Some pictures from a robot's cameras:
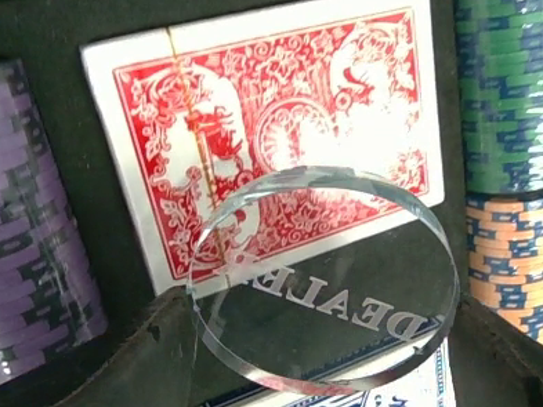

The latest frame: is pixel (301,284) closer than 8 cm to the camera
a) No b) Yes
a)

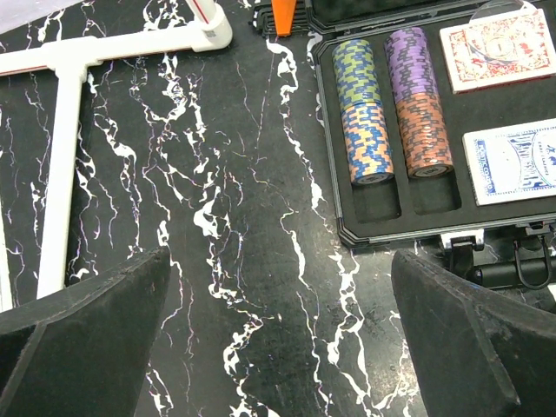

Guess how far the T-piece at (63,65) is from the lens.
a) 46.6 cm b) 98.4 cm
a)

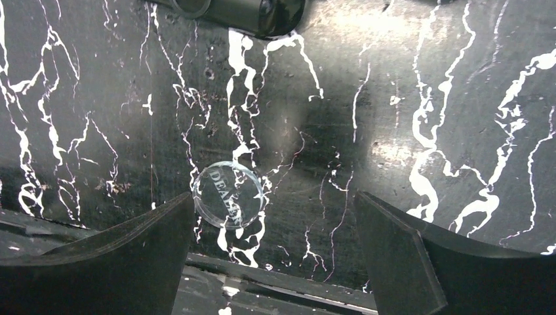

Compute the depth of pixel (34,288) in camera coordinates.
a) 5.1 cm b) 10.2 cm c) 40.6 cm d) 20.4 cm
a)

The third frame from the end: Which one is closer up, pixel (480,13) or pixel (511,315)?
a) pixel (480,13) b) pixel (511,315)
a)

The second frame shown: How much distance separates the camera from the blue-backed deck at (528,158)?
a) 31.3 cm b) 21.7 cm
a)

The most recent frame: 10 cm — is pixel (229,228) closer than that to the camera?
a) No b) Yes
a)

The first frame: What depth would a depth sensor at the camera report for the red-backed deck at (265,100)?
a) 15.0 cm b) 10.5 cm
a)

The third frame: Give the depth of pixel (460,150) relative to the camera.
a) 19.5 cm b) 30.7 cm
a)

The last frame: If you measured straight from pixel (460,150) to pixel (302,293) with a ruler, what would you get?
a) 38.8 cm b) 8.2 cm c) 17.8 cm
c)

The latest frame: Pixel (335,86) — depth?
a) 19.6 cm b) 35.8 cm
a)

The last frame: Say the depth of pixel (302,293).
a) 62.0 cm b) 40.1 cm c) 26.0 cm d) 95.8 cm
c)

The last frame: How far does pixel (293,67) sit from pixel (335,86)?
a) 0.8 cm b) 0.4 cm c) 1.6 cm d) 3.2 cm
d)

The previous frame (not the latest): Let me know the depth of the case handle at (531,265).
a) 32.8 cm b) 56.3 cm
a)

